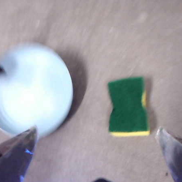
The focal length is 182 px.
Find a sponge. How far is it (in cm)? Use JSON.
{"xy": [129, 106], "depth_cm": 31.5}
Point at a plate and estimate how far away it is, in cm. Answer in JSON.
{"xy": [30, 91], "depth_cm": 43.3}
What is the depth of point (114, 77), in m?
0.378
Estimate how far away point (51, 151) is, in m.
0.369
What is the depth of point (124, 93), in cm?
32.4
